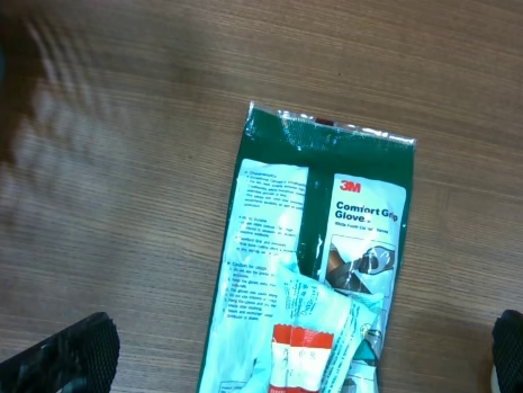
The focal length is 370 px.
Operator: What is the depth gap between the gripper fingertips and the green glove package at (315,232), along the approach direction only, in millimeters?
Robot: 160
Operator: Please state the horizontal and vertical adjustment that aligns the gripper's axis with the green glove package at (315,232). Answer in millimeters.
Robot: right: 5 and down: 64
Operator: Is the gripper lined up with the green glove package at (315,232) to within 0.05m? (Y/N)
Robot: N
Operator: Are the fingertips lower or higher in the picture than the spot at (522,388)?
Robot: higher
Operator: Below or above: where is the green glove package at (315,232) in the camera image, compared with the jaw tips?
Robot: above
